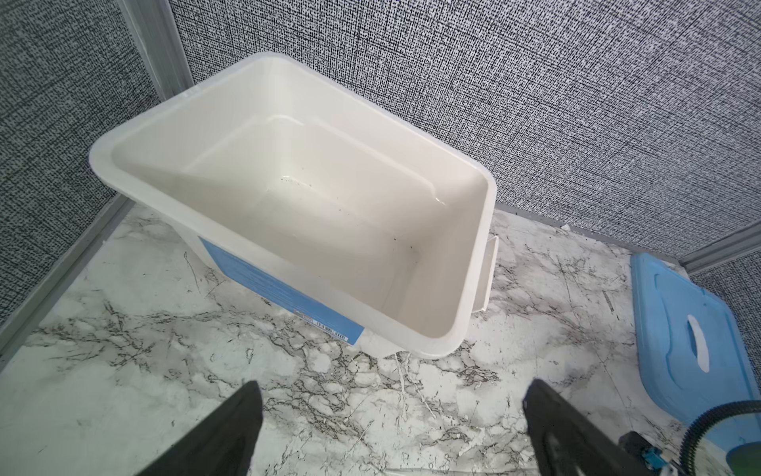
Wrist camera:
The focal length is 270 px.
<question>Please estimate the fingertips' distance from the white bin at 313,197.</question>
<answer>Roughly 0.398 metres.</answer>
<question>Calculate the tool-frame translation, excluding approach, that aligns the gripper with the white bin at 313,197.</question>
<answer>Left by 0.127 metres, then down by 0.047 metres.</answer>
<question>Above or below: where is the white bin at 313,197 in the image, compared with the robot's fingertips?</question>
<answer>Above.</answer>
